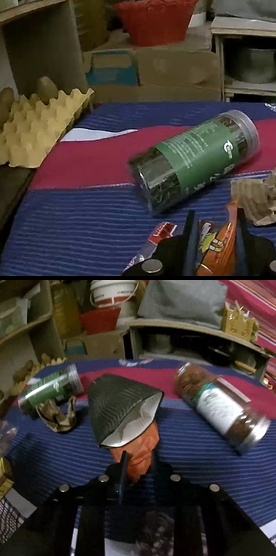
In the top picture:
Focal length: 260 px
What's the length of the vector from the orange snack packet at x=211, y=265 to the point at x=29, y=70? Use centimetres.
74.7
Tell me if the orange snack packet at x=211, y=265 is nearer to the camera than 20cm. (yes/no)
Yes.
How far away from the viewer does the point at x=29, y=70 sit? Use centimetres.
69.9
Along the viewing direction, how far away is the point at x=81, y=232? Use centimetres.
23.1
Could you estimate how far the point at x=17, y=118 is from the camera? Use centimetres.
61.7
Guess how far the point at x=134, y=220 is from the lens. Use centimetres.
23.1
